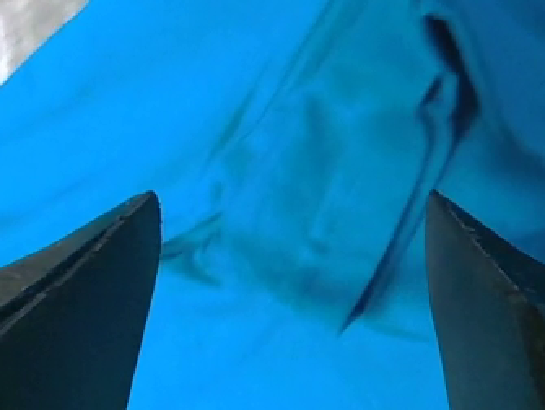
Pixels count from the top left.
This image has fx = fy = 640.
What's the extra depth of pixel 12,213 beyond pixel 485,65?
A: 5 cm
B: 3 cm
C: 9 cm
D: 17 cm
Answer: D: 17 cm
what is distance of pixel 329,33 to the camera
A: 179 cm
B: 17 cm
C: 38 cm
D: 82 cm
Answer: B: 17 cm
Does pixel 521,91 lie beyond 20 cm of the camera?
A: No
B: Yes
Answer: A: No
State how much farther from the camera pixel 251,2 is than pixel 129,254.
A: 3 cm
B: 5 cm
Answer: B: 5 cm
Find the depth of pixel 283,90.
A: 9 cm
B: 4 cm
C: 19 cm
Answer: C: 19 cm
